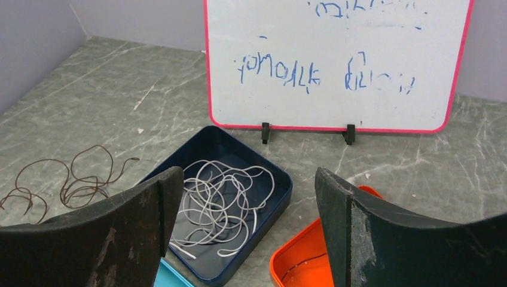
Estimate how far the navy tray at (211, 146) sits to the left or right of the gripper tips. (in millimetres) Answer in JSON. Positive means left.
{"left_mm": 81}
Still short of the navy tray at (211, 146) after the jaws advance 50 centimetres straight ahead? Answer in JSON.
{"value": false}
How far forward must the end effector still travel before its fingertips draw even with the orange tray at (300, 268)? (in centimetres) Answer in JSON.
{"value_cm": 1.5}
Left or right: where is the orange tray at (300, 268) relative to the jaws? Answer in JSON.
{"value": "right"}
